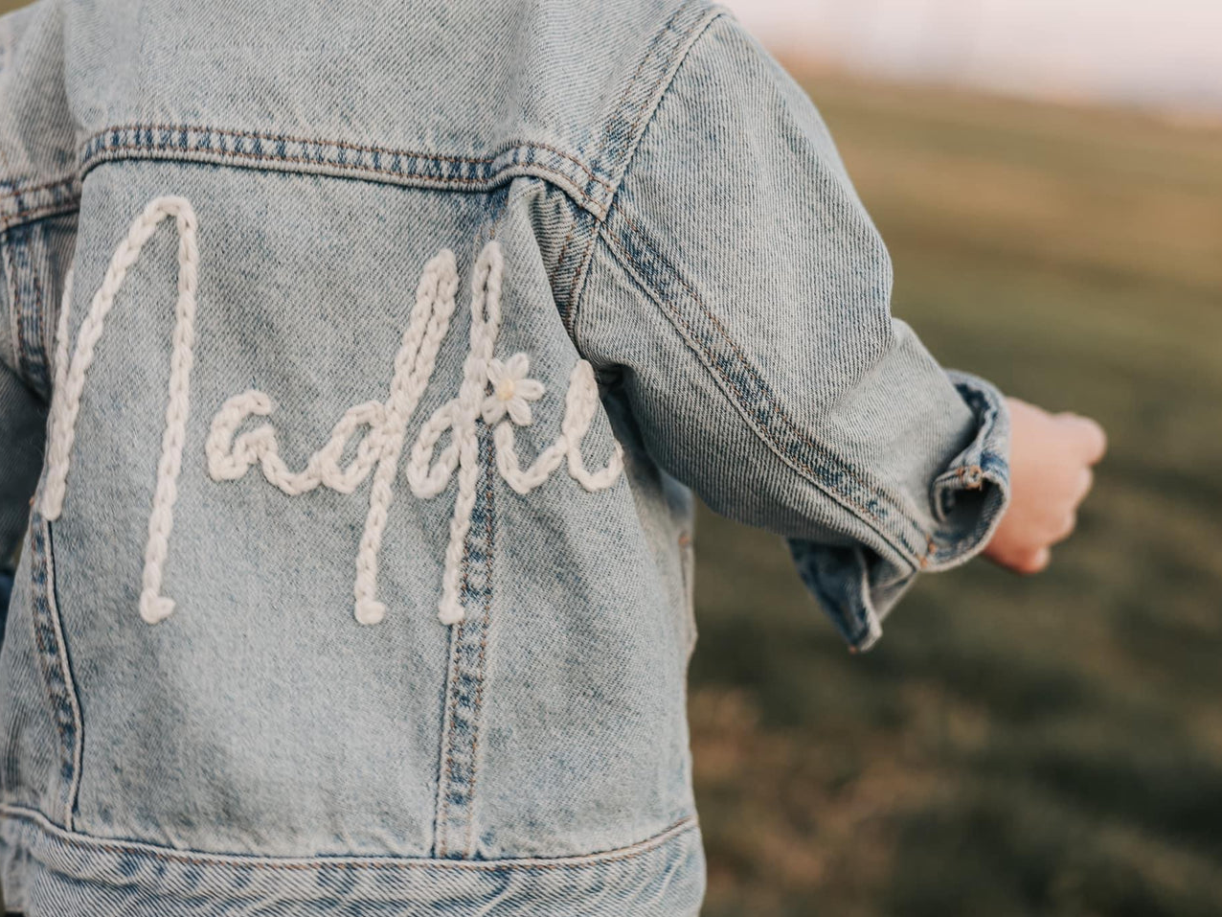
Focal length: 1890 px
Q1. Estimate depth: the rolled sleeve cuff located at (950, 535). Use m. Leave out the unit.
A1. 0.781

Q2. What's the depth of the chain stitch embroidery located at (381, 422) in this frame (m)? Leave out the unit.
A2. 0.691

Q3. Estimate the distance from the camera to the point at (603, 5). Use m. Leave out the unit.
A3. 0.703

